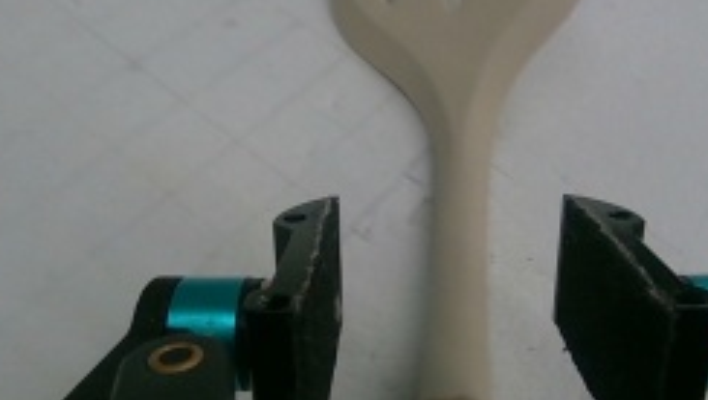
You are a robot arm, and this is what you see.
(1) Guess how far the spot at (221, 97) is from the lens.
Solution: 17.7 centimetres.
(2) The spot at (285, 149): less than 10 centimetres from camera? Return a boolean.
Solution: false
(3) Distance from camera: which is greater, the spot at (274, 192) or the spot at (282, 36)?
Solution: Farther: the spot at (282, 36)
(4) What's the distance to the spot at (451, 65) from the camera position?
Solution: That's 18.0 centimetres.
